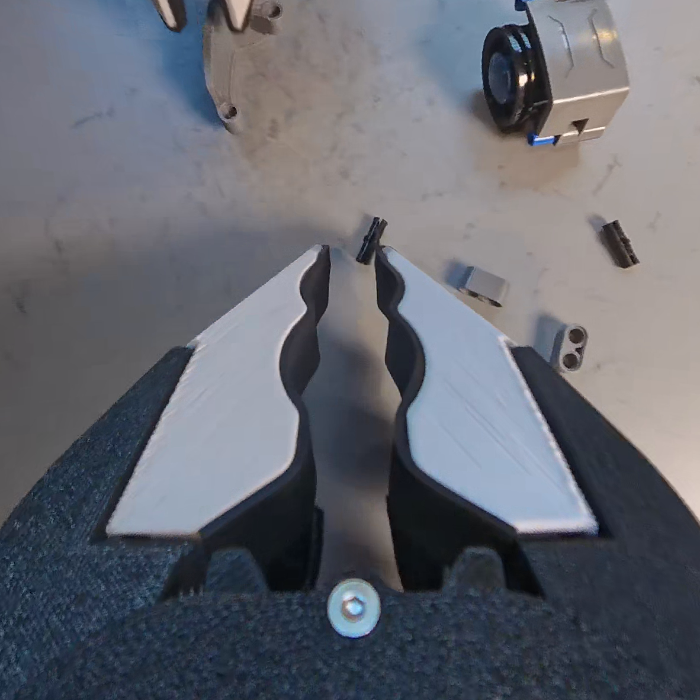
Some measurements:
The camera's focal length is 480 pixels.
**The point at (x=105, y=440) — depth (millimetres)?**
About 78 millimetres.

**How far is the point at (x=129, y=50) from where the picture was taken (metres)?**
About 0.170 metres.

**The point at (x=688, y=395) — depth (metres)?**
About 0.150 metres.

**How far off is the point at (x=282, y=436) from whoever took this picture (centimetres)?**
About 7.8 centimetres.

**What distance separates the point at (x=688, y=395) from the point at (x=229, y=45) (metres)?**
About 0.189 metres.

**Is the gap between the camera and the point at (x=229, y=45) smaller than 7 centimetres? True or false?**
False.

